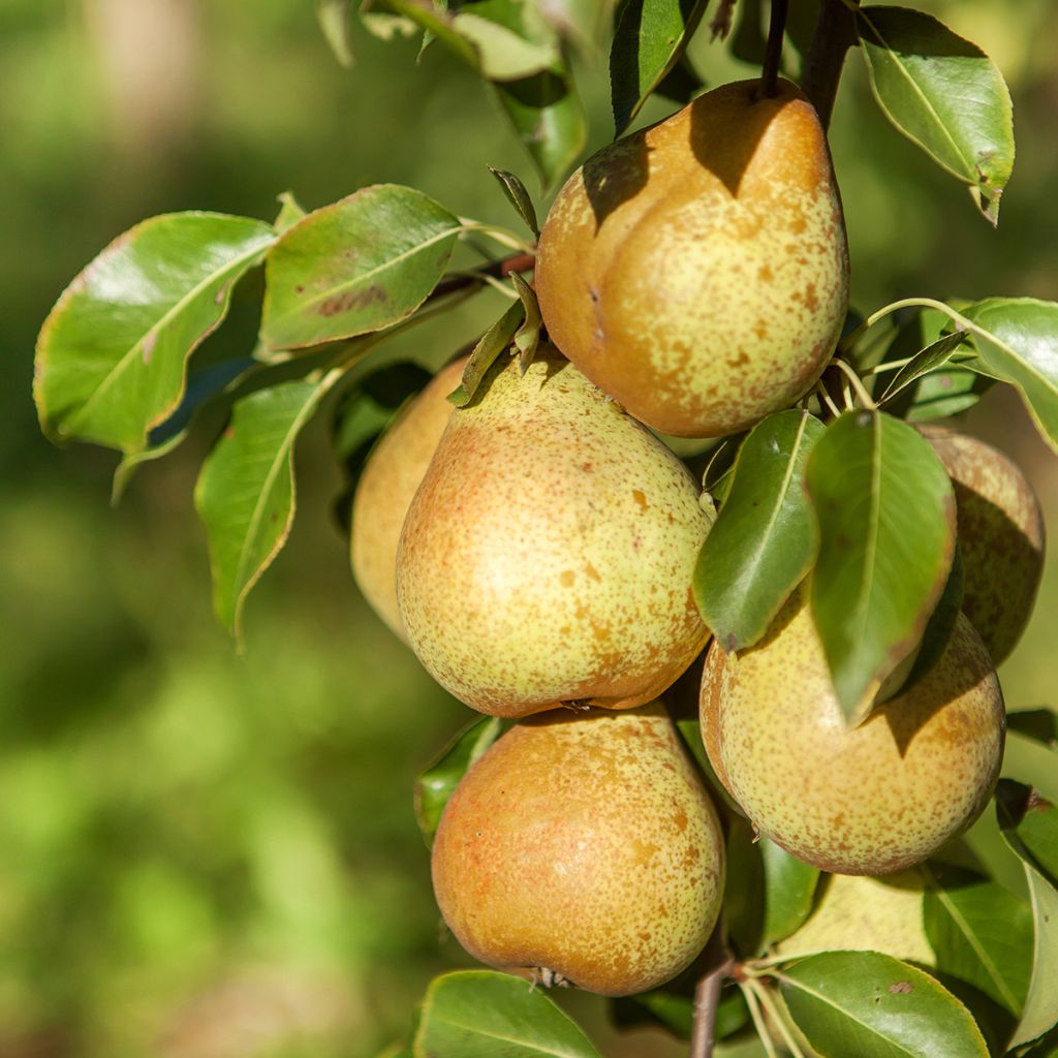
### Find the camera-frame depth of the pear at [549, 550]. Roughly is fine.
44 centimetres.

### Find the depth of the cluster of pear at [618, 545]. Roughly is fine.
44 centimetres.

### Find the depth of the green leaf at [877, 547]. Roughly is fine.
38 centimetres.

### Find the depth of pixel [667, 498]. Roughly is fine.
45 centimetres.

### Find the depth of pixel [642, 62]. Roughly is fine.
42 centimetres.

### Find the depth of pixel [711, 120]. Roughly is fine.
42 centimetres.

